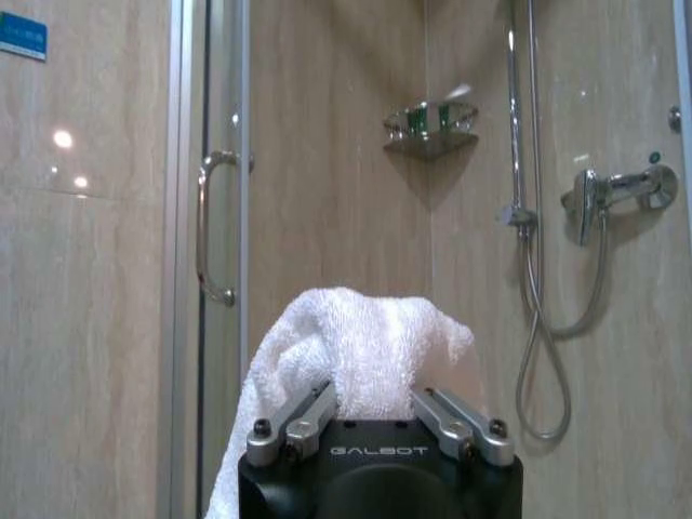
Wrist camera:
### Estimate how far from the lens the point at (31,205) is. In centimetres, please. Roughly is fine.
66 cm.

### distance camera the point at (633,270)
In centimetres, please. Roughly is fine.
76 cm.

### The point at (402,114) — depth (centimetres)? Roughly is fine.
108 cm.

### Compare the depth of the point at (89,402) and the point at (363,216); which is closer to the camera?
The point at (89,402).

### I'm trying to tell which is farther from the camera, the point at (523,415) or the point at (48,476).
The point at (523,415).

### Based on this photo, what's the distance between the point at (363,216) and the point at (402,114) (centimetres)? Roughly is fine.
29 cm.

